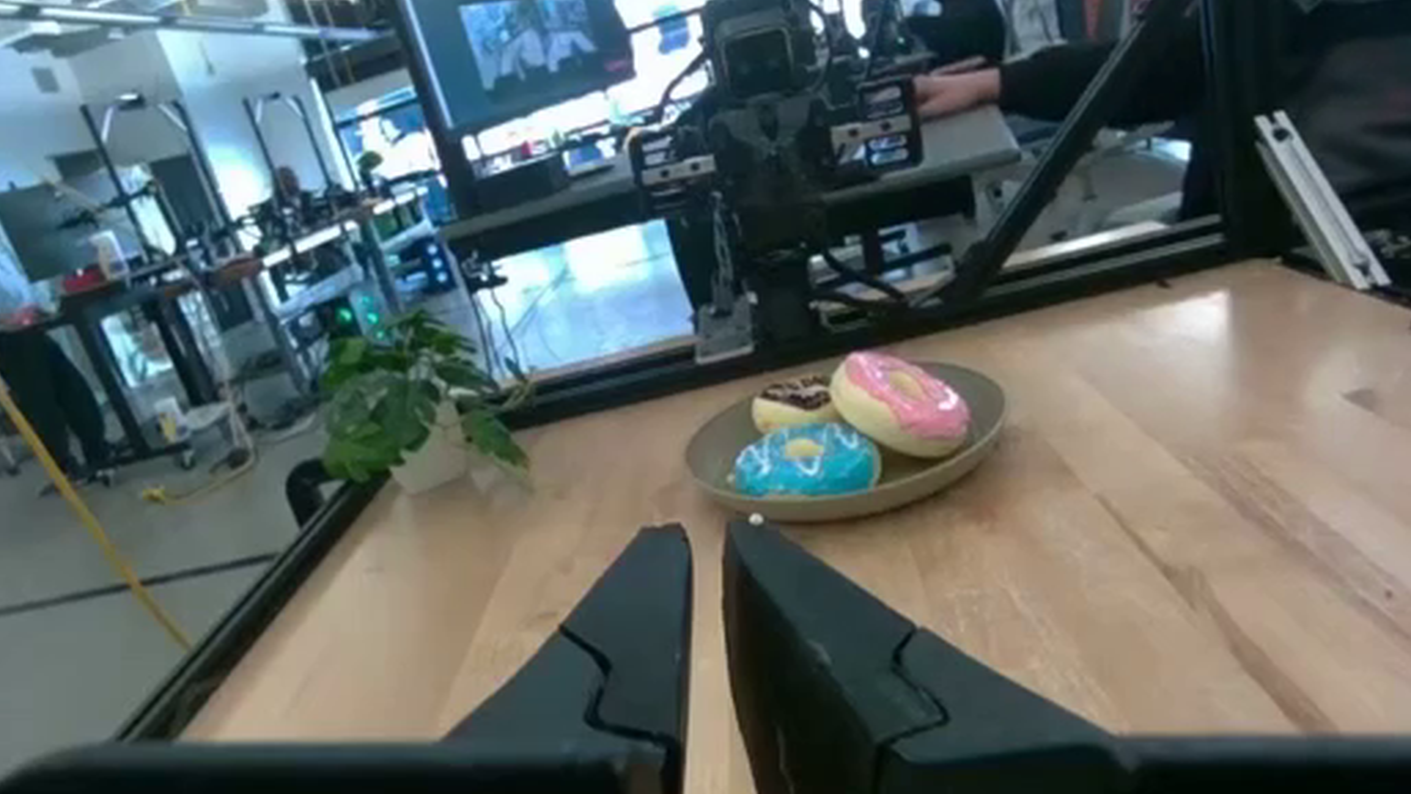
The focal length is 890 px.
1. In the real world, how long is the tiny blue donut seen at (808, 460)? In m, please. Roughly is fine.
0.08
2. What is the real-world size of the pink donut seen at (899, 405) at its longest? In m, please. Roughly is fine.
0.08
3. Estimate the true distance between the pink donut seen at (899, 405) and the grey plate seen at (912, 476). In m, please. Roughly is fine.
0.06
